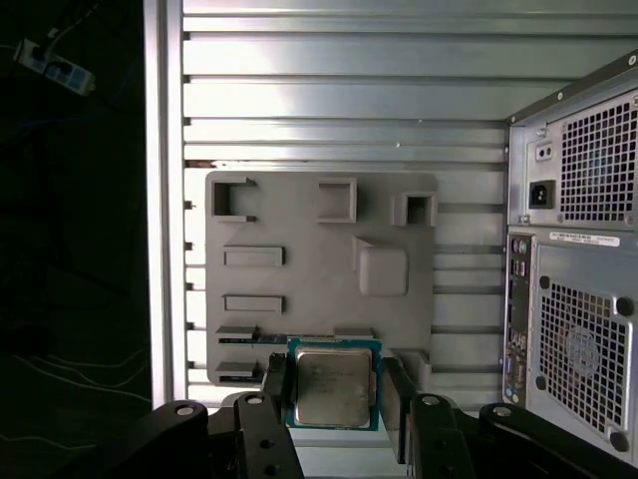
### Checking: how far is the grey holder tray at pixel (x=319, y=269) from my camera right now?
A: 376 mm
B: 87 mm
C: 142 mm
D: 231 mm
A

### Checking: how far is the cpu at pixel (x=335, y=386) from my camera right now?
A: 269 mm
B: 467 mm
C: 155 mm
C

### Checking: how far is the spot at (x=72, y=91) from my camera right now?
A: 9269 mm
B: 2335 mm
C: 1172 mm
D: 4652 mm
C

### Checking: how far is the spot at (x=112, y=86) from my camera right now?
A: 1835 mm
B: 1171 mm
B

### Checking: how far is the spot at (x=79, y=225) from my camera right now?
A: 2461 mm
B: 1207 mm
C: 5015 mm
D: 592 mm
B

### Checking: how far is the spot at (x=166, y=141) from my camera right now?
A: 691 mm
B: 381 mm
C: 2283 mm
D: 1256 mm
B

